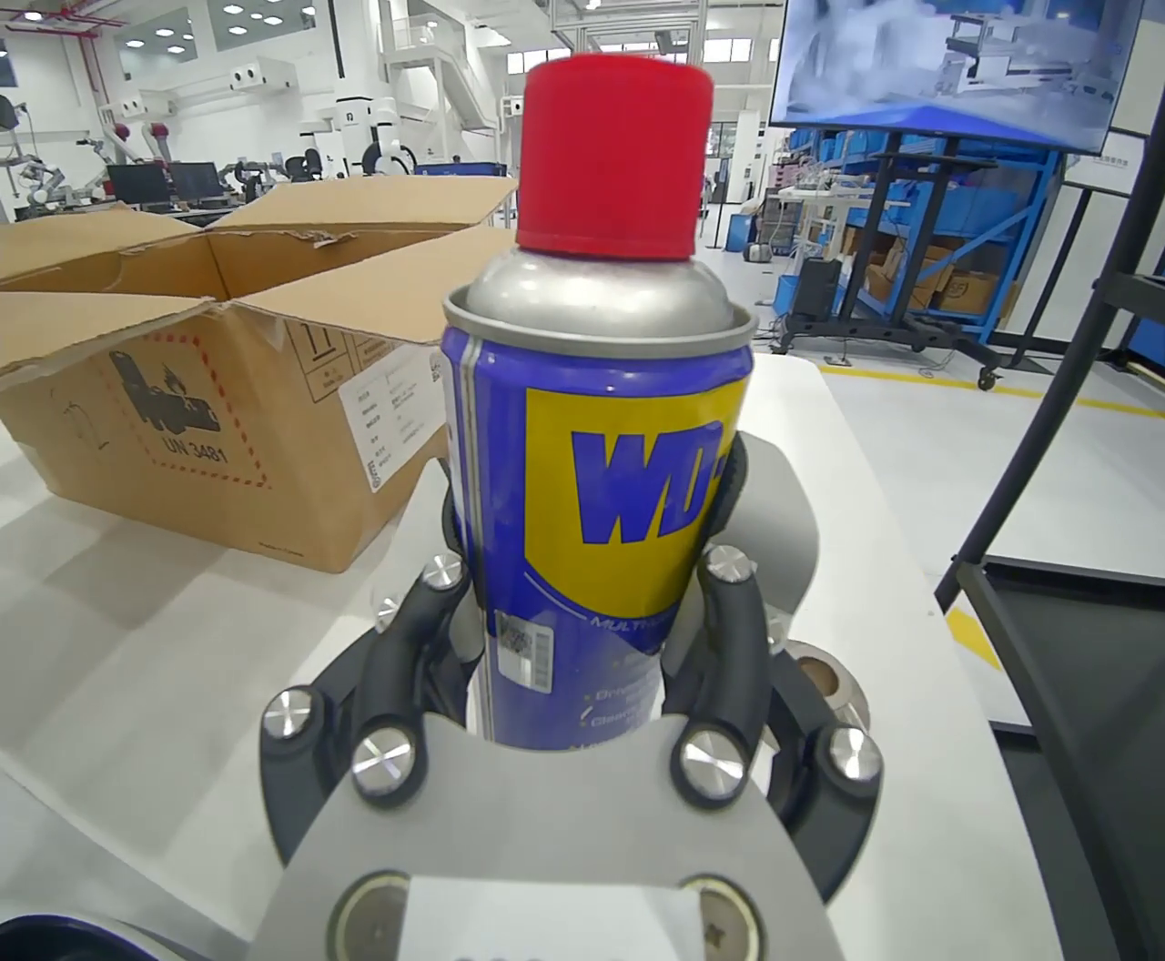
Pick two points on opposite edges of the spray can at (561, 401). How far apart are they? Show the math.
Physical span ≈ 5.5 cm
Edges: (445, 396), (740, 409)
Span in the image = √((740 − 445)² + (409 − 396)²) = 295 px
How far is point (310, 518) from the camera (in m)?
0.239
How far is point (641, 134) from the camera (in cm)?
6.4
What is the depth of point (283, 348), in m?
0.198
